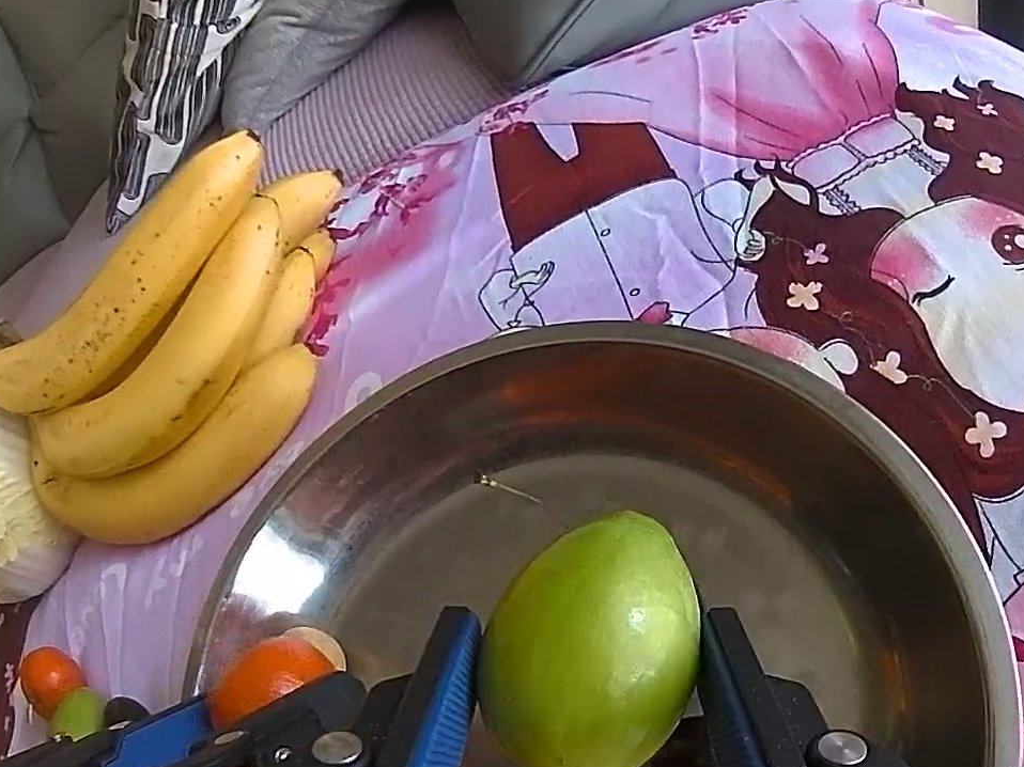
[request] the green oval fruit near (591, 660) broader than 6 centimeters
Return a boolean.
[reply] false
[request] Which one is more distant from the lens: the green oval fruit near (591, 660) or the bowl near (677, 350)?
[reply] bowl
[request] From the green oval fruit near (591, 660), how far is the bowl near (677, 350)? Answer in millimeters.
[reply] 104
